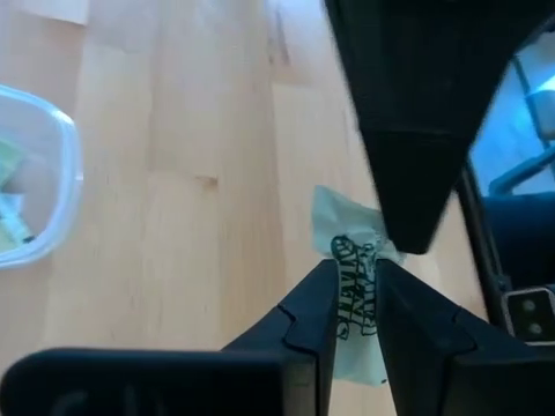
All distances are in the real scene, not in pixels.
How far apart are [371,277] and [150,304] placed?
0.168 m

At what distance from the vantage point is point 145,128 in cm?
27.0

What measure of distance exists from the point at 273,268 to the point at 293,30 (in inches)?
9.10

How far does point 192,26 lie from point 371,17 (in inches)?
10.82

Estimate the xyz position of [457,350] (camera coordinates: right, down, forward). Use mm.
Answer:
(28, 22, 56)

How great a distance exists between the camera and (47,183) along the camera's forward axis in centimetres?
23.6

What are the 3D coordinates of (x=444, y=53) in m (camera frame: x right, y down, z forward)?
(0.037, -0.035, 0.081)

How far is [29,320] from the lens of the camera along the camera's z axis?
20.8 cm

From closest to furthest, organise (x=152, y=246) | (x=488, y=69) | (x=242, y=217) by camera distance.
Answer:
(x=488, y=69), (x=152, y=246), (x=242, y=217)

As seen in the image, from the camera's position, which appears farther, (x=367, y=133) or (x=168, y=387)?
(x=367, y=133)

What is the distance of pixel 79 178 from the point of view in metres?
0.242

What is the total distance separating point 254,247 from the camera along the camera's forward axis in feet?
0.867

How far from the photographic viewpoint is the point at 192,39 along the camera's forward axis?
31.3 cm

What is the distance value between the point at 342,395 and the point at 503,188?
53.5cm

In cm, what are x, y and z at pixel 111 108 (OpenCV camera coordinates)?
(-11.3, -6.9, 26.8)

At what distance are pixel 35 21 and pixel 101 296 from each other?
7.79 inches

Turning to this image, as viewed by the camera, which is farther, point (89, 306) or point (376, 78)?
point (89, 306)

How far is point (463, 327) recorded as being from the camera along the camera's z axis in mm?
62

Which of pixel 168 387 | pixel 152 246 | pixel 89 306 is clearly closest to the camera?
pixel 168 387

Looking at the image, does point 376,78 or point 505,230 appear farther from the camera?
point 505,230

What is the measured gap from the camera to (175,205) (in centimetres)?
25.7

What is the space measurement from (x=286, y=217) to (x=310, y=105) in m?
0.111

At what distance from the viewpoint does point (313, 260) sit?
0.904 ft
